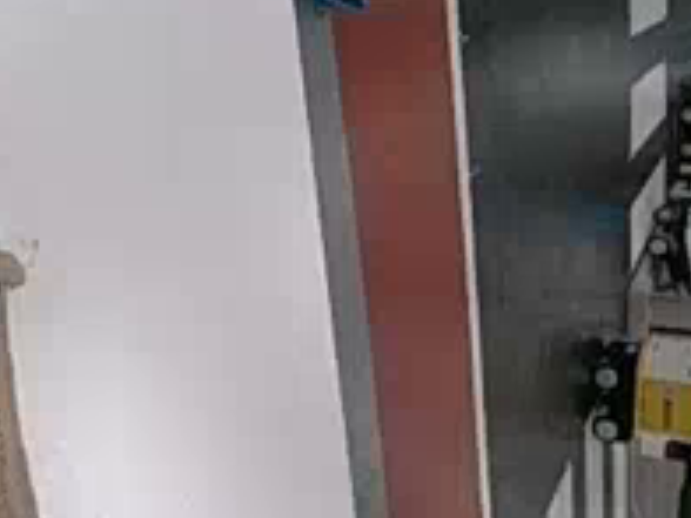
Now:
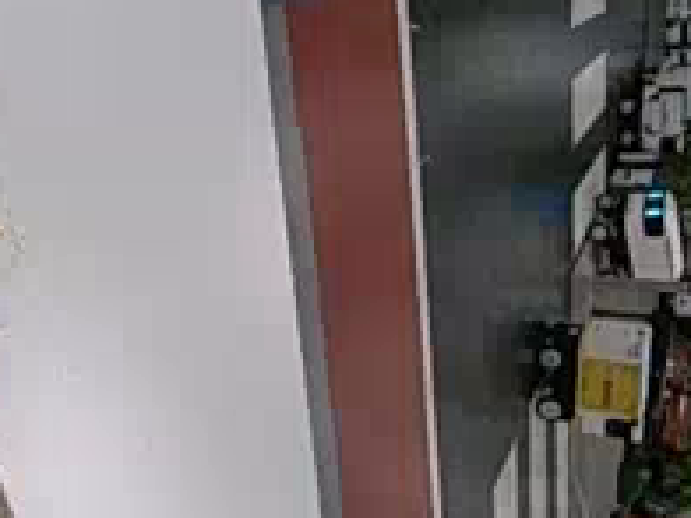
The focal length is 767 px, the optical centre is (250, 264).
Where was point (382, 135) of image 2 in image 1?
[431, 148]
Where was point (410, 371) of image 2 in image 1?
[459, 388]
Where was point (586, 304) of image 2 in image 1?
[644, 321]
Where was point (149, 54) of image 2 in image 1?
[167, 72]
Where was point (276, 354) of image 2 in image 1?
[305, 384]
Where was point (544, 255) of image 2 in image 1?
[600, 270]
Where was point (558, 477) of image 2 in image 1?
[616, 501]
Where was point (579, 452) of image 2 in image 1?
[638, 475]
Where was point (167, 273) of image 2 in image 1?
[185, 301]
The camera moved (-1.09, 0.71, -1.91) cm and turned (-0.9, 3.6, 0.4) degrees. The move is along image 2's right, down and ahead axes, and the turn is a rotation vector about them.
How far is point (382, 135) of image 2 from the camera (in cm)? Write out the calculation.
Same point in image 1: (431, 148)
Lens distortion: small
Corrected for the turn = (431, 148) rotated by (0.9, -3.6, -0.4) degrees = (380, 136)
Disparity in x = 380 - 382 = -2 px, too small to triangulate
Depth ≈ 275.3 cm
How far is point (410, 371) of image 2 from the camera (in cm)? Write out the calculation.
Same point in image 1: (459, 388)
Lens distortion: small
Corrected for the turn = (459, 388) rotated by (0.9, -3.6, -0.4) degrees = (408, 373)
Disparity in x = 408 - 410 = -2 px, too small to triangulate
Depth ≈ 318.4 cm
